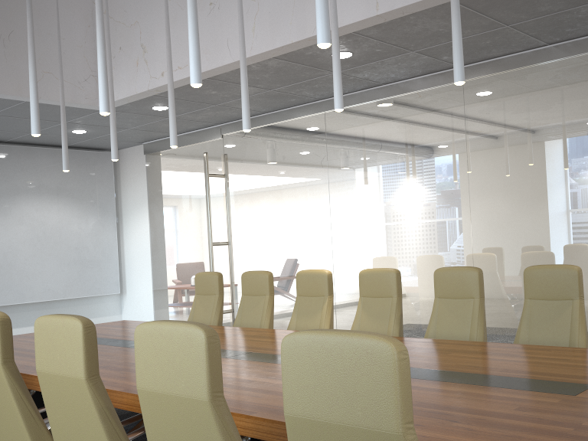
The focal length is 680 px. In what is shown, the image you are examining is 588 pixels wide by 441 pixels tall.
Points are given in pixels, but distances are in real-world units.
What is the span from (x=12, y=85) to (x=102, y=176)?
166 inches

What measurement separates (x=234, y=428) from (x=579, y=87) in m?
5.55

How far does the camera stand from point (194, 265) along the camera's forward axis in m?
10.7

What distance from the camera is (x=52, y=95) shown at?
8.03m

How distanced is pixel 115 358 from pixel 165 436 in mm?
2603

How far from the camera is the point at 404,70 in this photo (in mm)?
7487

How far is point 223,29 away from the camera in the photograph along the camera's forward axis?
685cm

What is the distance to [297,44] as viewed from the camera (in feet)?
20.6

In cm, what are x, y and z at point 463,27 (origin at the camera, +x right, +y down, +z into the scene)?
(150, -171, 603)

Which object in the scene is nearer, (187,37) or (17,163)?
(187,37)

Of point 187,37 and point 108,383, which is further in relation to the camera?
point 187,37

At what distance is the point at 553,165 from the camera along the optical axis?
6749 mm

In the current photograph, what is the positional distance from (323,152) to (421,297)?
2313 millimetres

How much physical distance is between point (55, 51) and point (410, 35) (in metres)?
4.31

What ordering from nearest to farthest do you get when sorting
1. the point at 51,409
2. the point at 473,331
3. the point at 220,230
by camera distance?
the point at 51,409 → the point at 473,331 → the point at 220,230

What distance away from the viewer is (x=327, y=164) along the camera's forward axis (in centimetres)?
879

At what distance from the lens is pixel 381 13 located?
554cm

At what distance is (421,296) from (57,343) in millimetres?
5463

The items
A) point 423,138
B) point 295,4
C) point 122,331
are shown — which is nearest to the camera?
point 295,4

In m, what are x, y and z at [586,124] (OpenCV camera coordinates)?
(2.83, -0.93, 6.53)

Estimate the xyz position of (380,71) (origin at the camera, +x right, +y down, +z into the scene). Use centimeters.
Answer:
(95, -163, 747)

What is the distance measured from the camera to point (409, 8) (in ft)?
17.9
